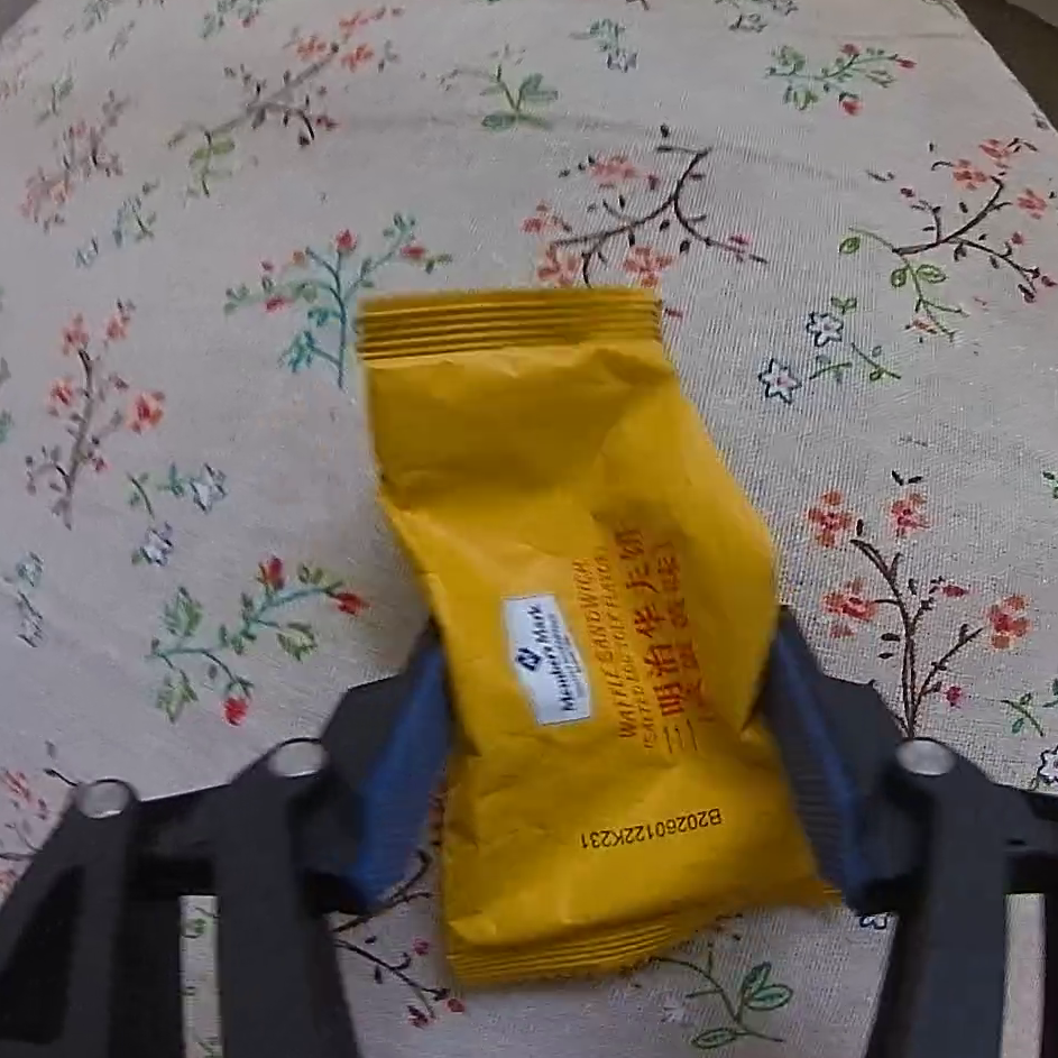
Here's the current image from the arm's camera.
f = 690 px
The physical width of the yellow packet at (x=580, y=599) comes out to 2.1in.
